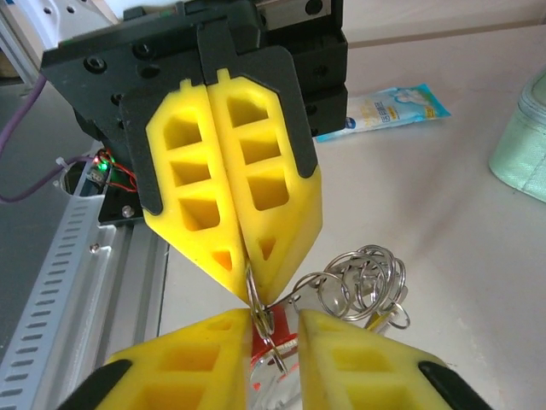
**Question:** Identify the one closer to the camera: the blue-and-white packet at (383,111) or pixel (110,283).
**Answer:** pixel (110,283)

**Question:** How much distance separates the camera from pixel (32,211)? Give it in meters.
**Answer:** 0.398 meters

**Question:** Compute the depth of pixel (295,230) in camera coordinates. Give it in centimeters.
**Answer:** 9.0 centimeters

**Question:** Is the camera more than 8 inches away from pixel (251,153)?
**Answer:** no

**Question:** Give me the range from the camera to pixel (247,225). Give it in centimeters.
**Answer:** 9.0 centimeters

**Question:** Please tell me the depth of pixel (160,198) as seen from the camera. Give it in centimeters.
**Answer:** 9.3 centimeters

